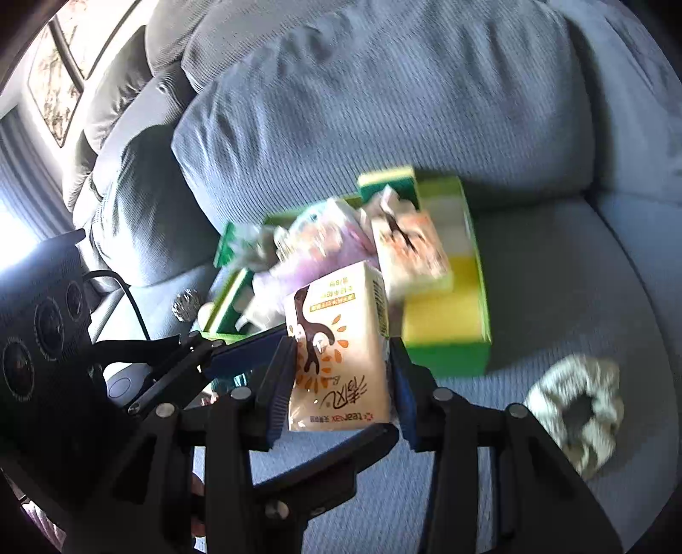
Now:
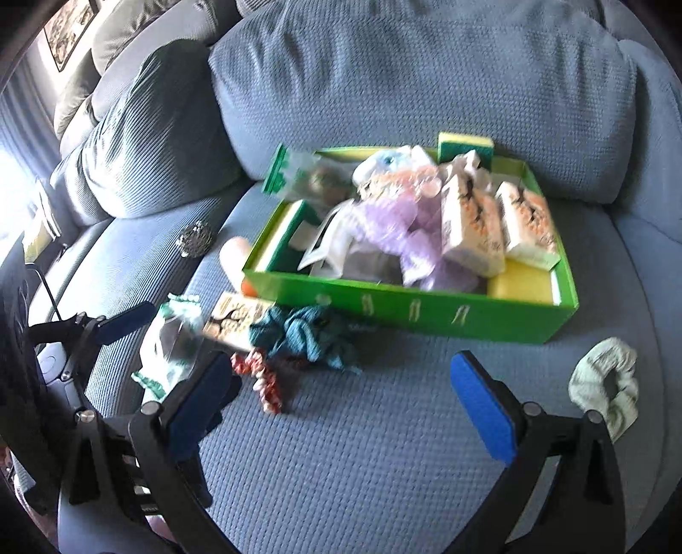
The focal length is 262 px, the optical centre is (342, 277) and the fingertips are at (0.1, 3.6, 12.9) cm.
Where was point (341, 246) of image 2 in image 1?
[263, 307]
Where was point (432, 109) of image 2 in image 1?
[349, 154]
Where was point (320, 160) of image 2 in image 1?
[262, 229]
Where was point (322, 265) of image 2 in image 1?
[251, 325]
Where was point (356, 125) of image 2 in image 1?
[288, 187]
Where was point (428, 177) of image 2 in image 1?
[327, 231]
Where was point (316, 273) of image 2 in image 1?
[250, 332]
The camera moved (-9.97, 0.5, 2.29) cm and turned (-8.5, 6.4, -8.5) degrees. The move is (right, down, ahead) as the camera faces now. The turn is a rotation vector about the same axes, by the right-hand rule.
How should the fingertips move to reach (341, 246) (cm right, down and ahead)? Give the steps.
Same point in image 1: (263, 307)
Lens distortion: small
Without the rotation = (263, 307) rotated by (8.5, -6.4, 8.5) degrees = (229, 254)
Shift in x = 229 - 341 = -112 px
Pixels from centre = 229 - 342 = -113 px
Depth = (focal length × move right - pixels from centre × move ahead) / shift = (262 × (-9.97) - (-113) × 2.29) / (-112) = (-2612.14 - (-258.77)) / (-112) = -2353.37 / (-112) = 21.0 cm
Right of the camera = (x - centre x) × depth / focal length = (341 - 342) × 21.0 / 262 = -0.1 cm
Down from the camera = (y - centre y) × depth / focal length = (246 - 277) × 21.0 / 262 = -2.5 cm
From the fingertips = (right, down, depth) - fingertips = (-0.1, -2.5, 21.0) - (0.1, 3.6, 12.9) = (-0.2, -6.1, 8.1) cm
Would the fingertips close on that exact spot? no
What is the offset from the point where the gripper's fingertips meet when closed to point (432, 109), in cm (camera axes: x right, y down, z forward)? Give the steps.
Same point in image 1: (349, 154)
Lens distortion: too large to triangulate
Estimated depth ≈ 23.6 cm
Right of the camera ≈ 10.0 cm
Down from the camera ≈ -18.8 cm
From the fingertips = (right, down, depth) - fingertips = (10.0, -18.8, 23.6) - (0.1, 3.6, 12.9) = (9.9, -22.4, 10.7) cm
Would the fingertips close on that exact spot? no
